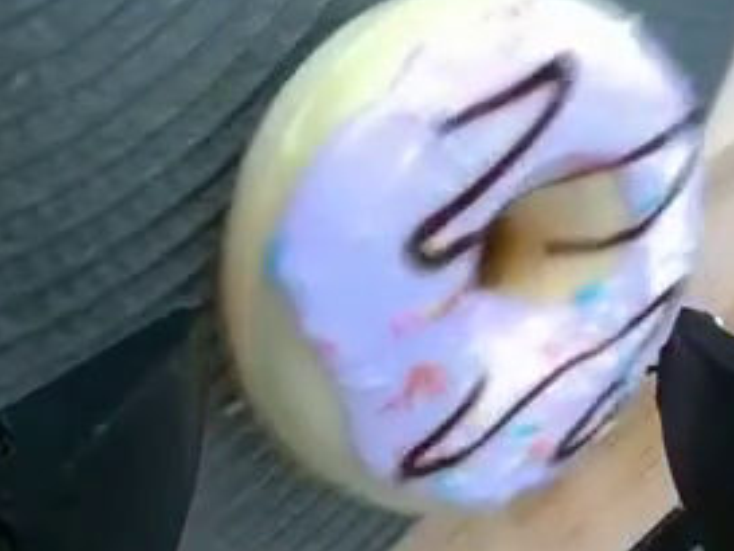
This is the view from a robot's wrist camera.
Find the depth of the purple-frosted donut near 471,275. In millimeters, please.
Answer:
Roughly 127 millimeters.
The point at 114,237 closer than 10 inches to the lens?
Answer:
Yes.
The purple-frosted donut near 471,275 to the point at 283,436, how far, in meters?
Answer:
The distance is about 0.036 meters.
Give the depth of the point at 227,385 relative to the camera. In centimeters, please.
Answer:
It's 14.1 centimeters away.
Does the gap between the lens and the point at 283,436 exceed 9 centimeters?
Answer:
Yes.
